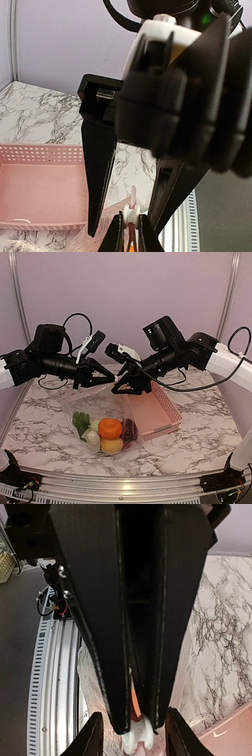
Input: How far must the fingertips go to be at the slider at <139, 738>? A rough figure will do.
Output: 1 inch
